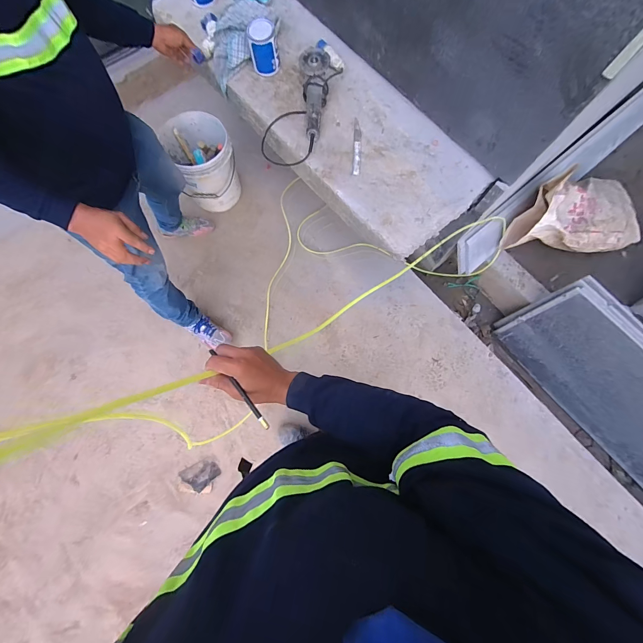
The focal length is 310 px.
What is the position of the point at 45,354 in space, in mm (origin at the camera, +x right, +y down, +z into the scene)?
(-1322, 155, 1465)

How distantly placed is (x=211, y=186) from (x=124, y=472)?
1.347 m

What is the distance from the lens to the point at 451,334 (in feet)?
4.978

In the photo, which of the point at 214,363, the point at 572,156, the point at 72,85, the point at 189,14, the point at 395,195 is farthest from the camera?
the point at 572,156

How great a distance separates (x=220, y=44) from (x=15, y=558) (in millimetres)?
2220

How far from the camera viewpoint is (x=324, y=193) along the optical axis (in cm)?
110.6

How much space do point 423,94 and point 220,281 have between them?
114.9 centimetres

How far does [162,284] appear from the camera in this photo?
43.29 inches

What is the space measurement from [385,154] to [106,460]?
1.708 meters

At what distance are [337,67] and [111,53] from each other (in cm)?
122.8

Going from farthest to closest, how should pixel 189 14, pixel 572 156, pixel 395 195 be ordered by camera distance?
1. pixel 572 156
2. pixel 189 14
3. pixel 395 195

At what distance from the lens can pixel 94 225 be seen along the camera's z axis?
0.609 metres

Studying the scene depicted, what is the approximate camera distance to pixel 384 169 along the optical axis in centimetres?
106.5

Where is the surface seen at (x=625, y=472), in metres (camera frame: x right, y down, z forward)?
(1.533, 0.757, 1.540)

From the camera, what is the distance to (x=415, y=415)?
34.6 cm

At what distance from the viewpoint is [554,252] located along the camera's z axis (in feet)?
5.099

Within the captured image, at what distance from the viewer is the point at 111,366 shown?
1.427 metres

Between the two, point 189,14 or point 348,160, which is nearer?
point 348,160

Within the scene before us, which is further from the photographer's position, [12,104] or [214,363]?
[12,104]

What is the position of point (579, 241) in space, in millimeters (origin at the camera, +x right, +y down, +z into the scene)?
(1226, -383, 1445)

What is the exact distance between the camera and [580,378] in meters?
1.447

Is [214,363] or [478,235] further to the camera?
[478,235]

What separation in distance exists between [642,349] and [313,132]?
1.515m
